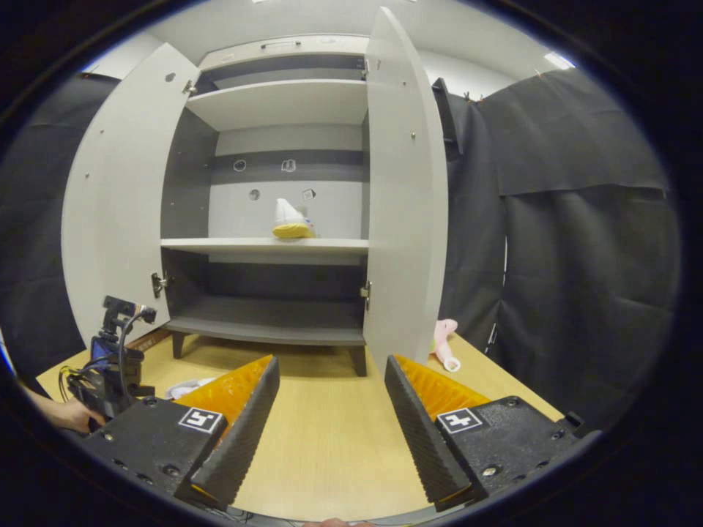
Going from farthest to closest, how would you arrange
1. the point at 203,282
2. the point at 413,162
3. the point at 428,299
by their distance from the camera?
the point at 203,282, the point at 413,162, the point at 428,299

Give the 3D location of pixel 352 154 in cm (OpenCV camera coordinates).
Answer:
(1.1, -39.7, 67.9)

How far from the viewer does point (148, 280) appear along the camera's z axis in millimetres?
352

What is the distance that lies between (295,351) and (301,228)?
36.8 centimetres

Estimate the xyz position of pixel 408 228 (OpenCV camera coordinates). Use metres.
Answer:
(0.061, -0.043, 0.243)

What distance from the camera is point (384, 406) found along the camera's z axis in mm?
361

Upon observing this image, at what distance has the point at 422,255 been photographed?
0.21 meters

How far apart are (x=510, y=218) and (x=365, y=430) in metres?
1.14

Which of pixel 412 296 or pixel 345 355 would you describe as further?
pixel 345 355

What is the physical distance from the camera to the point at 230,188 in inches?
25.98

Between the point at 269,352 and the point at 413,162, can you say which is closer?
the point at 413,162

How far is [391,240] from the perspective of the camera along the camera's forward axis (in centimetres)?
30.1

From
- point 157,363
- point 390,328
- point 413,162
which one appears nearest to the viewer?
point 413,162

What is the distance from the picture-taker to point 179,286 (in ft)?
1.57

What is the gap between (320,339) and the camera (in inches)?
16.32

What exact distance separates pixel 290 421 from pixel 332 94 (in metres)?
0.84

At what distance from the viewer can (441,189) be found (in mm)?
182

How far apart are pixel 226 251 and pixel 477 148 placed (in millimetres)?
1250

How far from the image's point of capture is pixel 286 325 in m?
0.47

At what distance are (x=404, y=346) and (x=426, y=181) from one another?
186 mm

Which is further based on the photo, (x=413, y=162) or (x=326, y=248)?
(x=326, y=248)

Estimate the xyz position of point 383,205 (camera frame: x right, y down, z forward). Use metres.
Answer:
(0.049, -0.098, 0.340)

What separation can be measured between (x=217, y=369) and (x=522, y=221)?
4.247 ft
